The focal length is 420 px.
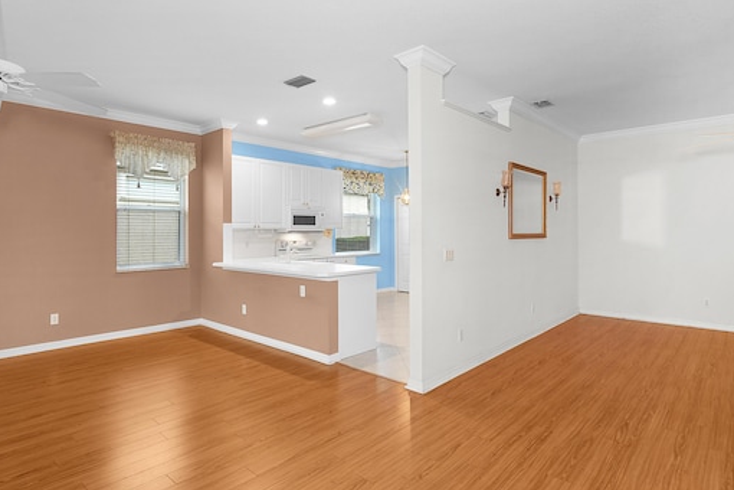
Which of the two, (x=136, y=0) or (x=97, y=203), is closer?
(x=136, y=0)

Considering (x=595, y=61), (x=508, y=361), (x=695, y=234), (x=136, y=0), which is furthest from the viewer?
(x=695, y=234)

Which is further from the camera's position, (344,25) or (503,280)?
(503,280)

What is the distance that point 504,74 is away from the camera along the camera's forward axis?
3875mm

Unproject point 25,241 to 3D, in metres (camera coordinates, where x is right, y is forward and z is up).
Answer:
(-3.65, 4.28, 0.04)

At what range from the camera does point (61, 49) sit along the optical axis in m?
3.13

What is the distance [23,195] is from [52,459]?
314 cm

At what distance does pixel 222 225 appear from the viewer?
5460 mm

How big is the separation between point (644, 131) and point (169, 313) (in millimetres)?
6996

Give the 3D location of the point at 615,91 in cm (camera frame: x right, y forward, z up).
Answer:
(256, 447, 160)

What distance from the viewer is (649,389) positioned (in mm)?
3701

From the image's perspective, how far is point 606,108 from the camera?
5.10 m

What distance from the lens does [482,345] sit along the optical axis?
430 cm

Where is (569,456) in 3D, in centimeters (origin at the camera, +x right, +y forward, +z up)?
(118, 262, -123)

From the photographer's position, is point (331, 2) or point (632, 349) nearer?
point (331, 2)

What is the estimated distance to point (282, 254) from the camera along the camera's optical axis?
265 inches

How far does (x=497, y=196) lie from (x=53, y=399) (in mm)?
4396

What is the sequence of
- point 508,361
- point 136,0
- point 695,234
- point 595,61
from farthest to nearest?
point 695,234 → point 508,361 → point 595,61 → point 136,0

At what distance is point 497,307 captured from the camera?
4.53 m

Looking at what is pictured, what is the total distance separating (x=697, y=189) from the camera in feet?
19.1

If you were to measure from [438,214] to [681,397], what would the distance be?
7.79 ft

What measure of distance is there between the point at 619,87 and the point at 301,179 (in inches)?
170

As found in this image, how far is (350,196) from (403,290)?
89.0 inches
